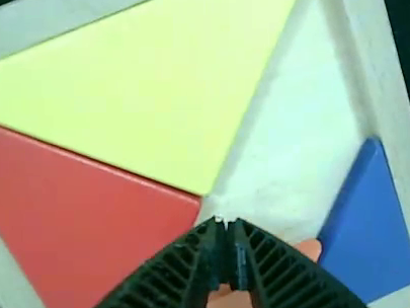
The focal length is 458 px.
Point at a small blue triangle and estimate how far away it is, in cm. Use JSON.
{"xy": [364, 228], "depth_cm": 14.4}
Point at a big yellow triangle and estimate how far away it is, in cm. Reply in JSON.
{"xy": [146, 86], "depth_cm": 12.0}
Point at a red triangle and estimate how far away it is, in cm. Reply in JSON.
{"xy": [56, 228], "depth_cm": 12.7}
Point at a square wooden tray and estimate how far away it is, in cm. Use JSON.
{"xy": [396, 118], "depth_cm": 13.7}
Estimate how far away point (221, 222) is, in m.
0.132
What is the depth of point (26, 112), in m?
0.116
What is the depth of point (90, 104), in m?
0.119
